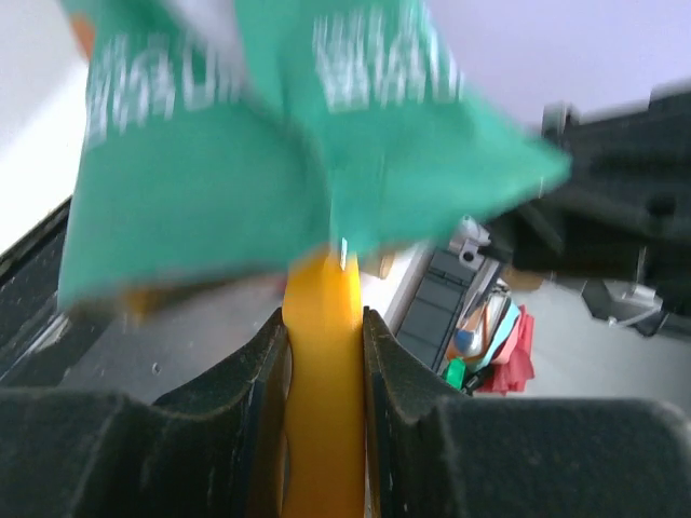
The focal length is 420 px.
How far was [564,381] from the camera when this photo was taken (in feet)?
8.985

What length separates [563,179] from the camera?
0.439 feet

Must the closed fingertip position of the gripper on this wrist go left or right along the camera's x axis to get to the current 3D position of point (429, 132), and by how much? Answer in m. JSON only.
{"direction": "right", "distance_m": 0.029}

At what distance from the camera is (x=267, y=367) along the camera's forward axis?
9.2cm

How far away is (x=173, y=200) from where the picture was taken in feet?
0.363

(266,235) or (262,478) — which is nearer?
(262,478)

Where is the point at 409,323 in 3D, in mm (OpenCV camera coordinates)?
(371, 357, 2562)

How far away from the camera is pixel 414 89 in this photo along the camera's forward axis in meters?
0.108

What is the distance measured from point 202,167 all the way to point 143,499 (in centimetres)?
8.8

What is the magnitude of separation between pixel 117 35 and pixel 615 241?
0.578 feet

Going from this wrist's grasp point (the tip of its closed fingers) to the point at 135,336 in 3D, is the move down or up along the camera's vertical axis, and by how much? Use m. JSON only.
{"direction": "down", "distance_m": 0.063}

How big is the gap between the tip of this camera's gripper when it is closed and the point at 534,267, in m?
0.095

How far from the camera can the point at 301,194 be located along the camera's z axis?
0.384 ft

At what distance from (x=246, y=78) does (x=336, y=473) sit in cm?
10.6

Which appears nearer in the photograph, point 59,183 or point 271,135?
point 271,135

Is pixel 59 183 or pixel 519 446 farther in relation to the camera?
pixel 59 183

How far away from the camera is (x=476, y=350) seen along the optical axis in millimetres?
2538

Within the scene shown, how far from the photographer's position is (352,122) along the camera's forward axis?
0.113 metres

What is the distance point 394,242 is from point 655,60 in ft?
1.966

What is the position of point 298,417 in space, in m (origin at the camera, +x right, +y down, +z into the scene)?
(-0.013, 0.040, 0.111)

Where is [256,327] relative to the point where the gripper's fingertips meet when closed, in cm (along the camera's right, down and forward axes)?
(-16.8, 10.2, 65.5)

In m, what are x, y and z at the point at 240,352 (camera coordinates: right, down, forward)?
(-0.026, 0.021, 0.101)

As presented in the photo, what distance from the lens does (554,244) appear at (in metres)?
0.169

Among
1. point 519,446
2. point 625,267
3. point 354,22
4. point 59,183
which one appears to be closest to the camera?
point 519,446

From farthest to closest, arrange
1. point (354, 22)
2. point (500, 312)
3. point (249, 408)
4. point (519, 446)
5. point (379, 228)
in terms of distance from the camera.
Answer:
point (500, 312)
point (379, 228)
point (354, 22)
point (249, 408)
point (519, 446)

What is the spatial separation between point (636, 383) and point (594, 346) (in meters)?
0.318

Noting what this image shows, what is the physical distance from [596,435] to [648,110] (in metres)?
0.146
